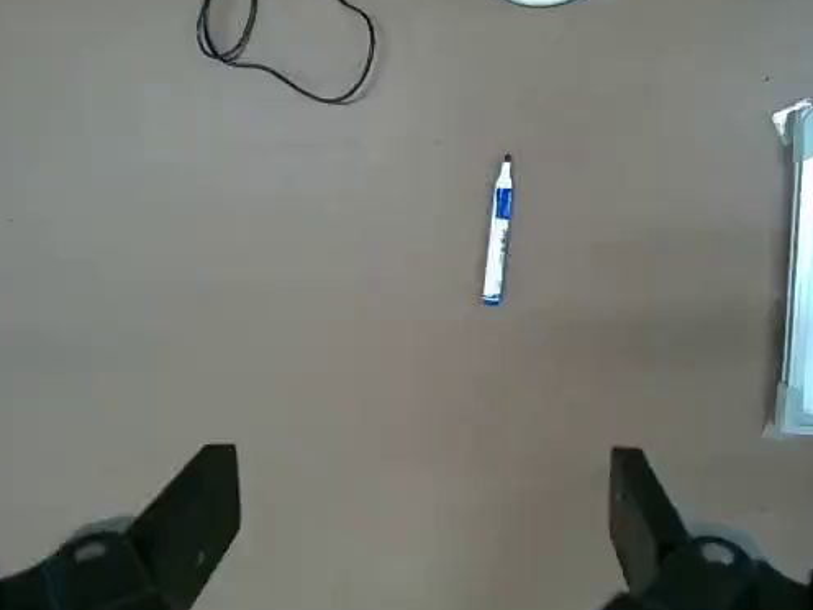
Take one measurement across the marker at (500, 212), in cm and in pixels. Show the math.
Physical size ~ 13.8 cm
Endpoints: (491, 304), (507, 154)
Size in the image = sqrt((507 - 491)**2 + (304 - 154)**2) = 151 px
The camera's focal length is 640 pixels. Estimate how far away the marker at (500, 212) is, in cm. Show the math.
Depth = focal length * physical size / size in the image = 640 * 13.8 / 151 = 58.5 cm
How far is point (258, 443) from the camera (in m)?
0.620
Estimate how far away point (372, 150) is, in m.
0.588
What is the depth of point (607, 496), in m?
0.608
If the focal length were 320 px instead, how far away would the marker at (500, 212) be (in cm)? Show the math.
Depth = focal length * physical size / size in the image = 320 * 13.8 / 151 = 29.2 cm
